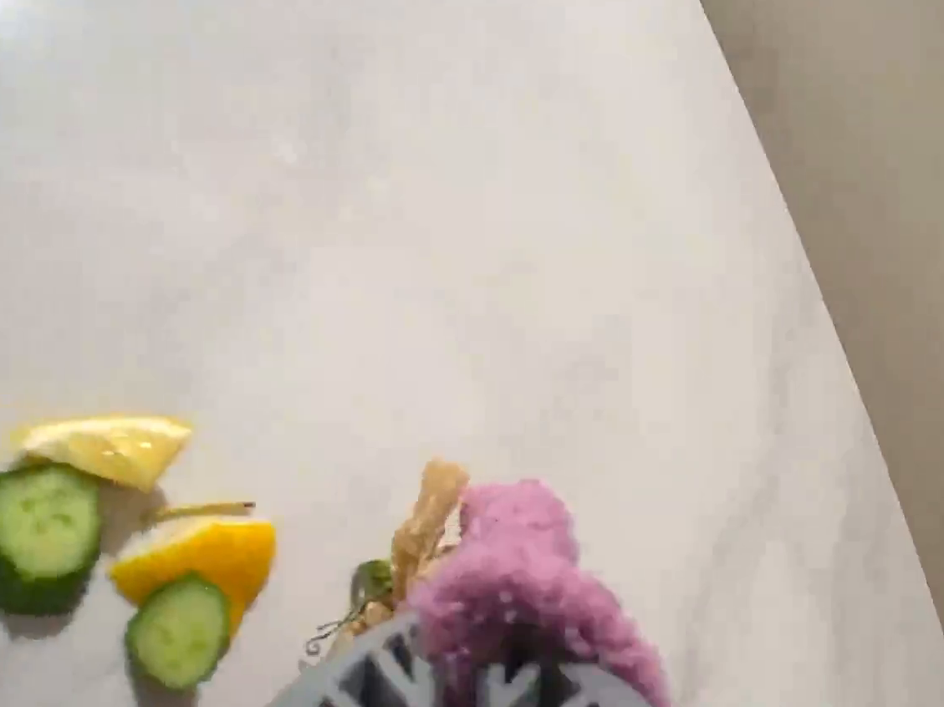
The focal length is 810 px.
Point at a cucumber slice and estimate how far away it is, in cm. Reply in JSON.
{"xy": [35, 514], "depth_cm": 14.7}
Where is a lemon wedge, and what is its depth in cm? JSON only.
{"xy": [124, 450], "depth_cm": 16.3}
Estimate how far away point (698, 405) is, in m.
0.43
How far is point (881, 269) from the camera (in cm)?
88.6
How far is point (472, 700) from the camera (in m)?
0.09
